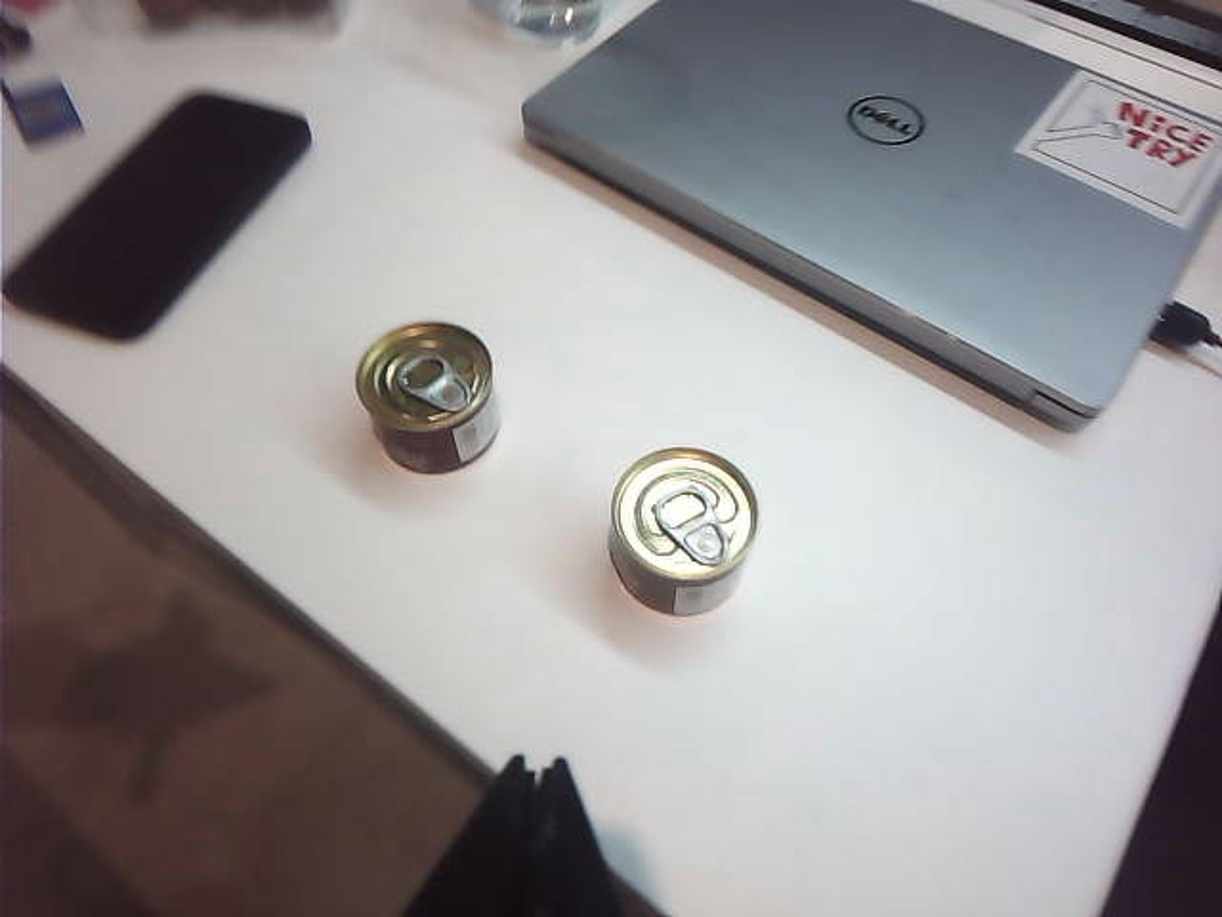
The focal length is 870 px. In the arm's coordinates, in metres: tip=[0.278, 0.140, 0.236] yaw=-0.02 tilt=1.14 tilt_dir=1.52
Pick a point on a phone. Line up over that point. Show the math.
Phone: at (111, 266)
Spot straight below the gripper: below the picture
Offset right in the picture ≈ -0.226 m
Offset up in the picture ≈ 0.277 m
Picture right, in the arm's axes = (cos(yaw), sin(yaw)) = (cos(-0.02), sin(-0.02)) = (1.000, -0.020)
Picture up, in the arm's axes = (-sin(yaw), cos(yaw)) = (0.020, 1.000)
Move = offset right * picture right + offset up * picture up = -0.226 * (1.000, -0.020) + 0.277 * (0.020, 1.000) = (-0.220, 0.282) m
New position = tip + move = (0.278, 0.140) + (-0.220, 0.282) = (0.058, 0.422) m
Distance to move = sqrt((-0.220)^2 + 0.282^2) = 0.358 m
Lined up before the move (within 0.02 m)? 0.358 >= 0.02, so no
